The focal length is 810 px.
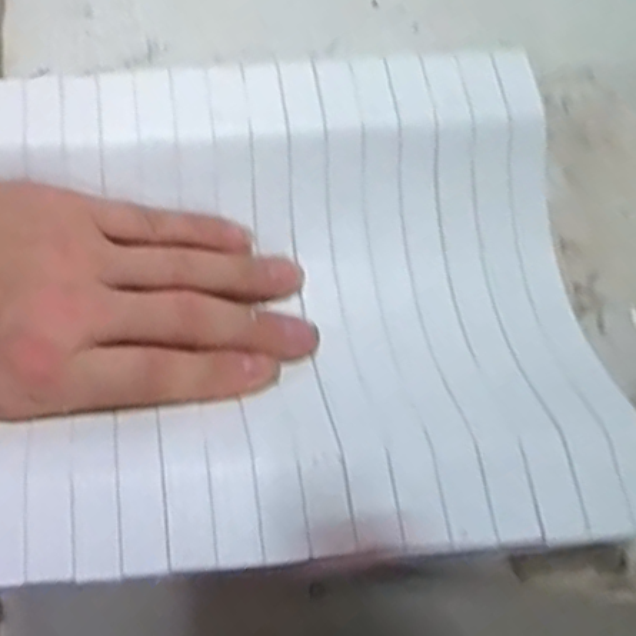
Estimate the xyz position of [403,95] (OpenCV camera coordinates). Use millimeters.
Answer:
(34, -94, 343)

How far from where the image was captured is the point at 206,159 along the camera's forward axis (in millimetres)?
325

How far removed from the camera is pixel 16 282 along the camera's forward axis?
27.7 centimetres

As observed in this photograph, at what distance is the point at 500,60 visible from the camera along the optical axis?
0.35 m

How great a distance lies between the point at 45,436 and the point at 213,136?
13.6 centimetres

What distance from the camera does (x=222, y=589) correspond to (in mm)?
397

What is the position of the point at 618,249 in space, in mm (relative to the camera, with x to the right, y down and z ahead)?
(126, -32, 381)

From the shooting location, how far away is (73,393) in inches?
10.97

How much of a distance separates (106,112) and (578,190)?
213 millimetres

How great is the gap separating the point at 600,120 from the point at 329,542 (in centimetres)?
24.2

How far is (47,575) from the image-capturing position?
0.26m

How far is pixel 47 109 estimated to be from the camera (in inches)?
12.25

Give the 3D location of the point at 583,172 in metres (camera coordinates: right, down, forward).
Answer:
(0.116, -0.068, 0.389)

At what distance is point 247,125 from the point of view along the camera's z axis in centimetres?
32.8

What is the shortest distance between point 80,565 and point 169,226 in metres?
0.13

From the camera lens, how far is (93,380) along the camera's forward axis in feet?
0.91
